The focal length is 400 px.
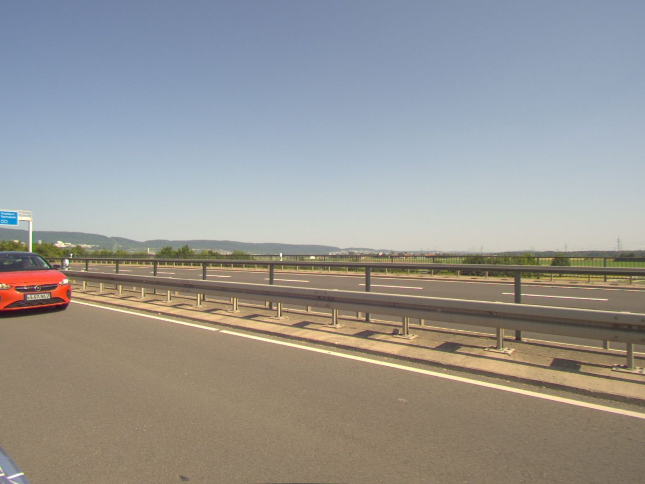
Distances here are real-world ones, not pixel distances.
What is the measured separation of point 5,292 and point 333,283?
42.5 feet

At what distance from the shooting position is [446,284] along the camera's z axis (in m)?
18.1

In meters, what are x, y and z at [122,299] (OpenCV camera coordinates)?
(-5.56, 1.57, 10.94)

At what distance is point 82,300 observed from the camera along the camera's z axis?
37.2 ft

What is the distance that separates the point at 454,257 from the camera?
21.3 metres

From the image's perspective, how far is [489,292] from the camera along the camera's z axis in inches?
593

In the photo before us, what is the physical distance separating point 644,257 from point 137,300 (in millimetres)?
18856

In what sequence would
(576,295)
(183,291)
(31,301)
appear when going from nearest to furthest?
(183,291) → (31,301) → (576,295)

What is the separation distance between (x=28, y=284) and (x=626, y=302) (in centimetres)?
1691

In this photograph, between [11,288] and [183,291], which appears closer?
[183,291]

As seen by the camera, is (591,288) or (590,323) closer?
(590,323)

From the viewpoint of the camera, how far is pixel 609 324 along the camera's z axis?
4408 mm

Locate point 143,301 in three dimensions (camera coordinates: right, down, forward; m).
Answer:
(-4.81, 1.55, 10.59)

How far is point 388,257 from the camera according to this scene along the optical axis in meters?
23.5

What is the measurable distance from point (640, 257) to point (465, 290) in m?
7.28

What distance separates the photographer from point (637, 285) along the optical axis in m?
16.1

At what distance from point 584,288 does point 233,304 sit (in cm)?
1332

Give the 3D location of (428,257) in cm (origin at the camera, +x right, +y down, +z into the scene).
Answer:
(571, 79, 2209)

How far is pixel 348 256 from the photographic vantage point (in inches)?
994

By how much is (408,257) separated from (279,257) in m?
8.92

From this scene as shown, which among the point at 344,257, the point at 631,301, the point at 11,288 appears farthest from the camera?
the point at 344,257

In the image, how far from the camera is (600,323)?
4465 millimetres

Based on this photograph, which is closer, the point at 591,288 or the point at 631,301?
the point at 631,301
